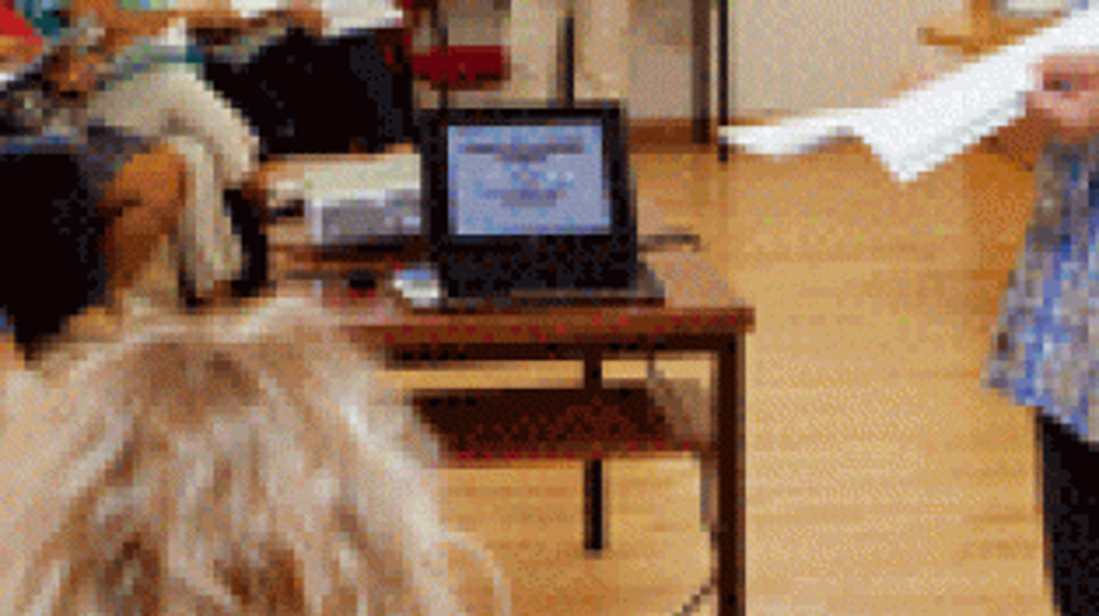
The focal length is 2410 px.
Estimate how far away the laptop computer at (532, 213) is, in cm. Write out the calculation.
Edge pixels: (424, 206), (635, 206)
Actual size: about 27.3 cm
Apparent size = 635 - 424 = 211 px
Distance = focal length * actual size / apparent size = 2410 * 27.3 / 211 = 311.8 cm
